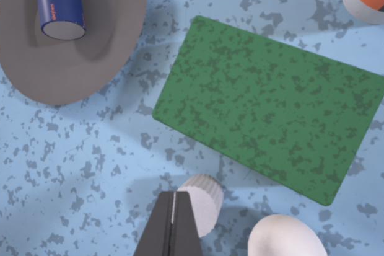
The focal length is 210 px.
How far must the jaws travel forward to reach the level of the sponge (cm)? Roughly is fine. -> about 4 cm
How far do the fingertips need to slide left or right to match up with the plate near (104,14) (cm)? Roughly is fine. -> 7 cm left
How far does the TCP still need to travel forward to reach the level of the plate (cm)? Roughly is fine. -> about 14 cm
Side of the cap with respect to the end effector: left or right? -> right
